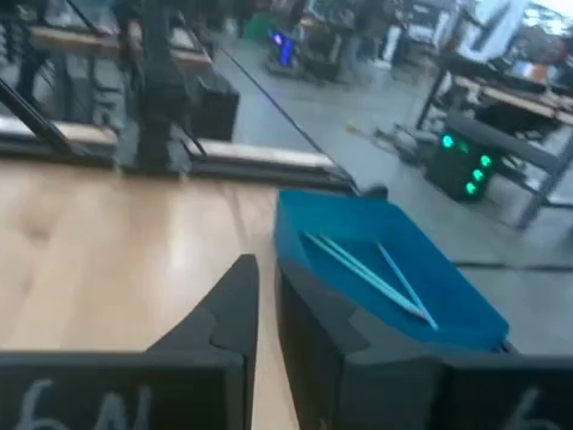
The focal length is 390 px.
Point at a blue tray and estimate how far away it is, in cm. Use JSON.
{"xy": [359, 221], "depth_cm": 56.6}
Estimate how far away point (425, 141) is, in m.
3.867
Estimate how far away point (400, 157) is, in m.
3.819
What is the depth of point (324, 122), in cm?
437.3
